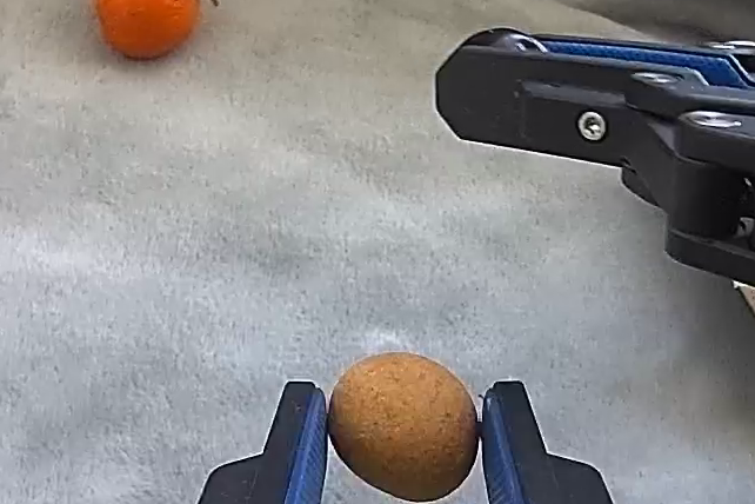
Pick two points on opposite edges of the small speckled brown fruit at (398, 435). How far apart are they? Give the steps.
Physical size ≈ 2.4 cm
Edges: (370, 484), (440, 364)
Size in the image = sqrt((440 - 370)^2 + (484 - 364)^2) = 139 px
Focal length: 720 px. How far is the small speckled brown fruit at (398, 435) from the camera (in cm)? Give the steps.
Depth = focal length * physical size / size in the image = 720 * 2.4 / 139 = 12.4 cm
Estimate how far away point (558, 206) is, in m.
0.255
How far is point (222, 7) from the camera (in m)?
0.240
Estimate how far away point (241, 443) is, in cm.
17.9
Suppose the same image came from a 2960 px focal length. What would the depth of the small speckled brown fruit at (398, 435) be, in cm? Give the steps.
Depth = focal length * physical size / size in the image = 2960 * 2.4 / 139 = 51.1 cm
